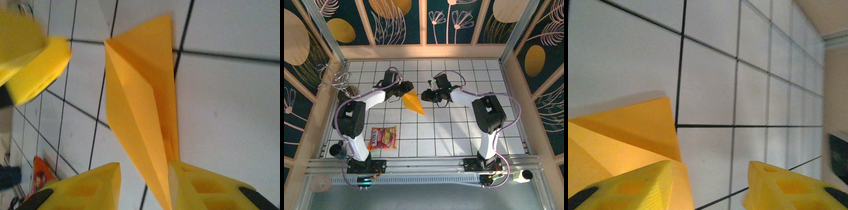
### In which lateral direction, left or right, does the paper plane at pixel x=625, y=140 sit relative to the gripper?
left

### Tell me the distance from the viewpoint to the paper plane at pixel x=625, y=140.
14.9 cm

